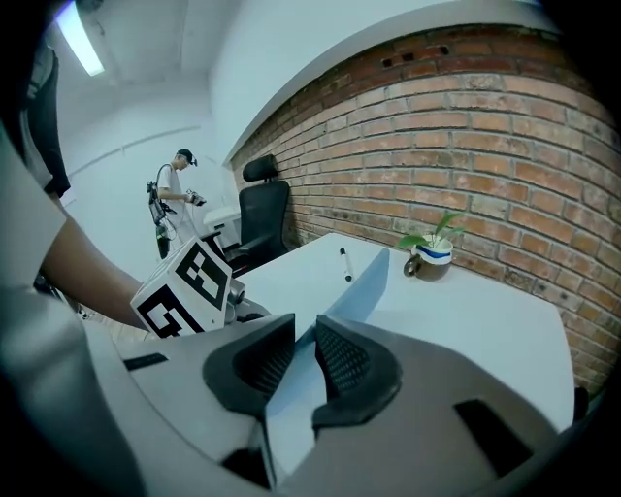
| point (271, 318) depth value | 101 millimeters |
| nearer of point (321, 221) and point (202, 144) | point (321, 221) |
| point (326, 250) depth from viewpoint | 486 millimeters |
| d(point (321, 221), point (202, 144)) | 2327 millimeters |
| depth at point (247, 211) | 1139 millimeters |
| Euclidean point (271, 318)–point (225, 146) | 2039 millimeters |
